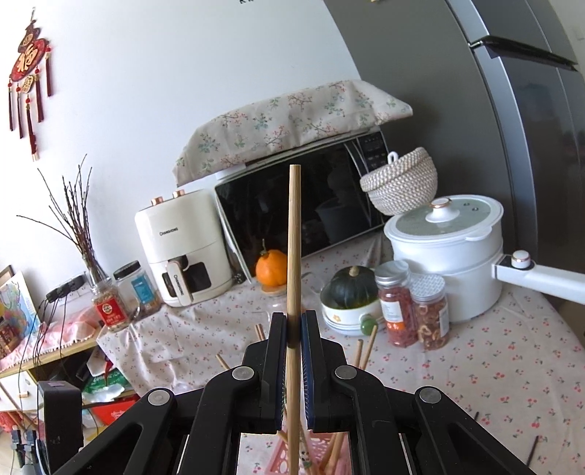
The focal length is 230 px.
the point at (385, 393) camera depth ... 7 centimetres
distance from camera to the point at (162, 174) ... 87 centimetres
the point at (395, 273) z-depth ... 41 centimetres
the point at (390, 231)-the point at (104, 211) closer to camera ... the point at (390, 231)
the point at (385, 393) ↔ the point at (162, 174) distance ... 99 centimetres
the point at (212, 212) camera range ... 75 centimetres
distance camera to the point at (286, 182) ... 64 centimetres
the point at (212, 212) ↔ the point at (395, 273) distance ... 54 centimetres
